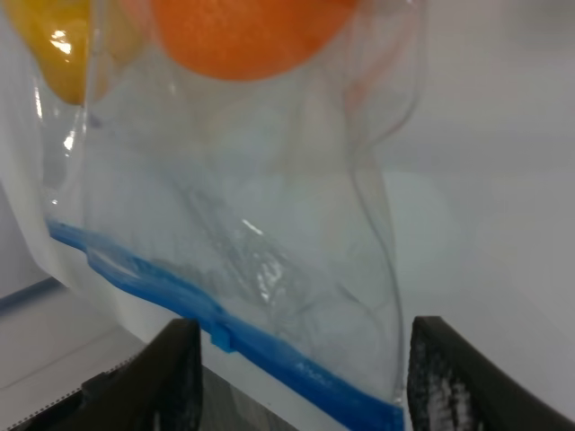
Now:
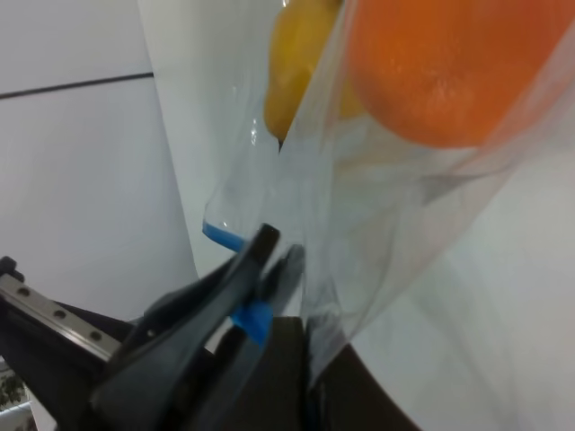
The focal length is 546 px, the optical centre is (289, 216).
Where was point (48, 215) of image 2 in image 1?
out of view
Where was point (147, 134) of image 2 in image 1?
out of view
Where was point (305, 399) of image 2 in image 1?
on the gripper
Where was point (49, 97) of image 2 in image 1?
out of view
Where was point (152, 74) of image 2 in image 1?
out of view
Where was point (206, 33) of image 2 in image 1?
out of view
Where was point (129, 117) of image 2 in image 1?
out of view
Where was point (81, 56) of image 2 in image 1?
out of view
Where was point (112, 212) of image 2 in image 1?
out of view
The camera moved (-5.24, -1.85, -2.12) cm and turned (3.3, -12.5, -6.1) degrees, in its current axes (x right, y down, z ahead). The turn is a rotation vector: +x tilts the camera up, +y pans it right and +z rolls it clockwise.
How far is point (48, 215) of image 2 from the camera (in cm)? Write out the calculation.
Same point in image 1: out of view, so can't triangulate
Estimated depth ≈ 83.2 cm
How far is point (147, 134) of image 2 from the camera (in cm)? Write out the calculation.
Same point in image 1: out of view, so can't triangulate
Estimated depth ≈ 86.4 cm
